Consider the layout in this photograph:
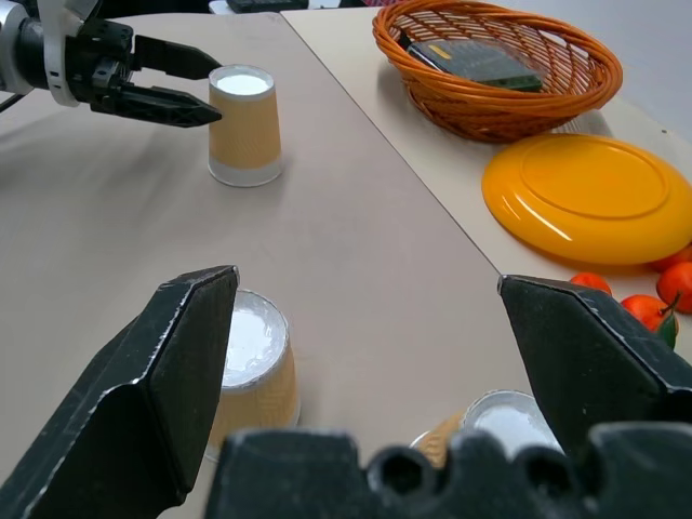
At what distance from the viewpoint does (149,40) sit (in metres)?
0.355

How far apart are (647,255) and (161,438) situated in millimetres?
408

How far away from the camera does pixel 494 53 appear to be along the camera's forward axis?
1.810 ft

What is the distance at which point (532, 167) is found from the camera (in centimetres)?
42.0

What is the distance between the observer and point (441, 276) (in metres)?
0.355

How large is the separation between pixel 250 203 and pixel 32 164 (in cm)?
19.6

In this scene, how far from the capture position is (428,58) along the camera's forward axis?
0.515 meters

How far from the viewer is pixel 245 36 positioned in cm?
62.1

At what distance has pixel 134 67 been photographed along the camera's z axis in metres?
0.352

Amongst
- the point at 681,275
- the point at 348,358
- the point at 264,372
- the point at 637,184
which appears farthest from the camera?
the point at 637,184

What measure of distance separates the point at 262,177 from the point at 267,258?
3.55 inches

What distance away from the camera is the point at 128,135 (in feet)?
1.396

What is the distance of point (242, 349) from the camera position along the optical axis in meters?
0.199

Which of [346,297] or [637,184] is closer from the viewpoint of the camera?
[346,297]

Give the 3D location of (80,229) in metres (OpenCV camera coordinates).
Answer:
(-0.206, -0.022, 0.336)

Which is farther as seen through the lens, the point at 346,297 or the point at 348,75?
the point at 348,75

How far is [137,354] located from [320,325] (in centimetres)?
25.2

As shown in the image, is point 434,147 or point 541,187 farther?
point 434,147

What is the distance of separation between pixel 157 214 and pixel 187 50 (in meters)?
0.144

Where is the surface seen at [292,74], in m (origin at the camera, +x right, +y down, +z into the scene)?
(-0.064, -0.245, 0.568)

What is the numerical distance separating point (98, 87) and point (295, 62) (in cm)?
34.1

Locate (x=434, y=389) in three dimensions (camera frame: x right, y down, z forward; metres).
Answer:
(0.063, 0.089, 0.286)

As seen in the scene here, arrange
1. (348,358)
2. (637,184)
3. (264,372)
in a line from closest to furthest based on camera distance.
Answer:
1. (264,372)
2. (348,358)
3. (637,184)
